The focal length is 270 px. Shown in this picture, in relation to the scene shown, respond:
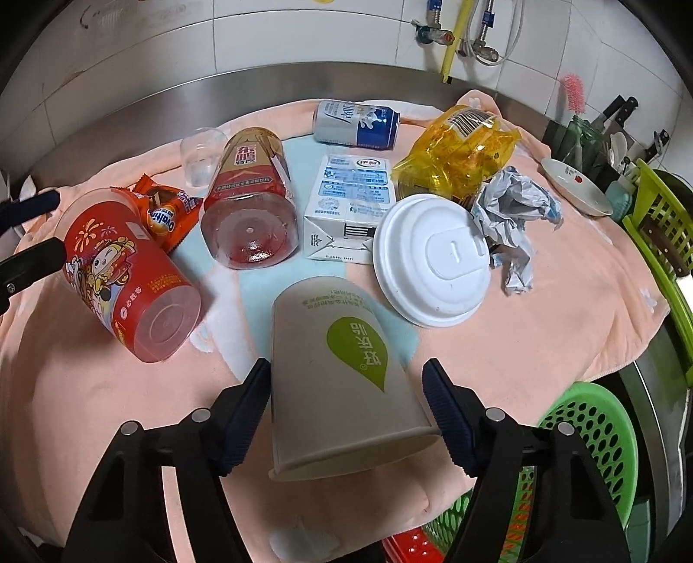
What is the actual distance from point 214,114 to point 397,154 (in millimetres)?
295

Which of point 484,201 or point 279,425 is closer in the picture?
point 279,425

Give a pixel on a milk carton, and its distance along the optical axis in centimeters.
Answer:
[351,208], 17.2 centimeters

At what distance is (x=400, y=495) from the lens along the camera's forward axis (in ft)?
0.361

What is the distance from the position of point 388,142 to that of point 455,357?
28.6 centimetres

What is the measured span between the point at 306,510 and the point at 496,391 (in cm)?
13.4

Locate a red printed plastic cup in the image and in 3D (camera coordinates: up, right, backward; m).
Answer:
[126, 277], at (0.009, -0.116, -0.106)

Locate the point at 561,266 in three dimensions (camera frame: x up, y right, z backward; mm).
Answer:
(30, 236, -220)

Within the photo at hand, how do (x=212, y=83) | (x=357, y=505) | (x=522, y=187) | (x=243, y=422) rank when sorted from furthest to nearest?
1. (x=212, y=83)
2. (x=522, y=187)
3. (x=357, y=505)
4. (x=243, y=422)

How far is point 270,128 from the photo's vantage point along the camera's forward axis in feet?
1.084

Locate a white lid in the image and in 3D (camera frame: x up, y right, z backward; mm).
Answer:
[433,260], at (21, 54, -156)

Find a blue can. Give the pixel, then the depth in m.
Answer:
[355,124], 0.291 m

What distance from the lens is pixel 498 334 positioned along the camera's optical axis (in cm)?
17.0

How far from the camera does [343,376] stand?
86 mm

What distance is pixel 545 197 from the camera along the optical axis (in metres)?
0.146

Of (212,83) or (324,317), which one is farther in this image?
(212,83)

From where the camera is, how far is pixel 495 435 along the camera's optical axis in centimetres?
6.2

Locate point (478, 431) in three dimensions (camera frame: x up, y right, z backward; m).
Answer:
(-0.042, 0.041, -0.067)

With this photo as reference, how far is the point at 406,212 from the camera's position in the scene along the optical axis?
0.162 m

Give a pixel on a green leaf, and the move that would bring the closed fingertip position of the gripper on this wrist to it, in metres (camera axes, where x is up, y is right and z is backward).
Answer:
(362,349), offset (0.016, 0.005, 0.033)

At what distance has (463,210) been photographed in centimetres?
16.4

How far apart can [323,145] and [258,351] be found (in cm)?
30.1

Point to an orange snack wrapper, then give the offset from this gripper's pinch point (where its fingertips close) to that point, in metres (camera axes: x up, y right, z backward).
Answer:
(169,212), offset (0.108, -0.155, -0.060)
